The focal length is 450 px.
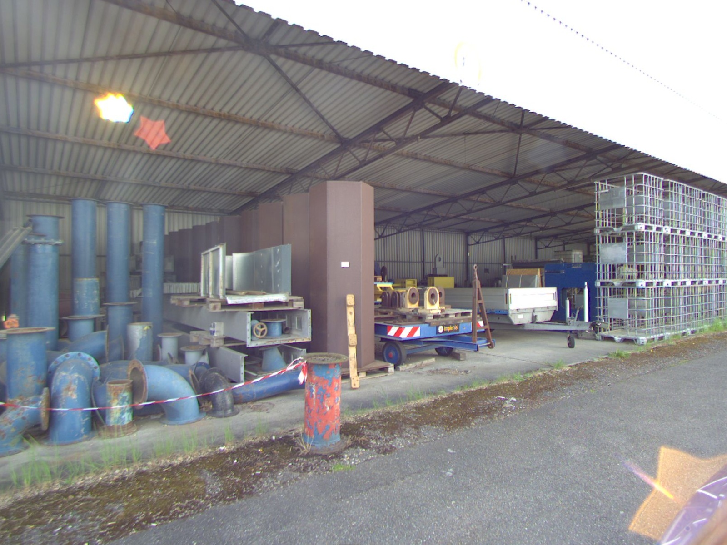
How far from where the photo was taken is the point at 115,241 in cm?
663

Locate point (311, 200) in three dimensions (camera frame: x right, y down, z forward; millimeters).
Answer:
(-764, -1005, 6518)

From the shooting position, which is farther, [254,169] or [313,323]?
[254,169]

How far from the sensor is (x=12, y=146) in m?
11.0

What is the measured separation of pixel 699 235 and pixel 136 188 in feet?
54.3

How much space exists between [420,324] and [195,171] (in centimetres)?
996

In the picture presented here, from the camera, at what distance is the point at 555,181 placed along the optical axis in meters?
18.2

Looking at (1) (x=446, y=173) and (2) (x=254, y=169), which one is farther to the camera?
(1) (x=446, y=173)

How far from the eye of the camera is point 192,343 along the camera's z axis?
22.6 feet

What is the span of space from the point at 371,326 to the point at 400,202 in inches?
552

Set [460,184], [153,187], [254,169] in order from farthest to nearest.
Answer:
[460,184] → [153,187] → [254,169]

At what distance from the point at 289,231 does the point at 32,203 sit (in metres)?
12.5

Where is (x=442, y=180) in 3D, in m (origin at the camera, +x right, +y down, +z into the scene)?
(2.95, -3.32, 16.97)

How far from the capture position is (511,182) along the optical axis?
16657 millimetres

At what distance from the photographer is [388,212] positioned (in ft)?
71.3

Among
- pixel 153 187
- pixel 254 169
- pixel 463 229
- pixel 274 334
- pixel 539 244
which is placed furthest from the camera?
pixel 539 244

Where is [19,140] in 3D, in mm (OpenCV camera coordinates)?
(-8332, -3080, 10614)

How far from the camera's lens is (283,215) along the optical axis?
284 inches

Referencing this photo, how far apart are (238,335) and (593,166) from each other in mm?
15727

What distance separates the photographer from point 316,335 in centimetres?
641

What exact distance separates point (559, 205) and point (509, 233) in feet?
23.8

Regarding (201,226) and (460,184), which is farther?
(460,184)

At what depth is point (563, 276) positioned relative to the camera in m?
11.5
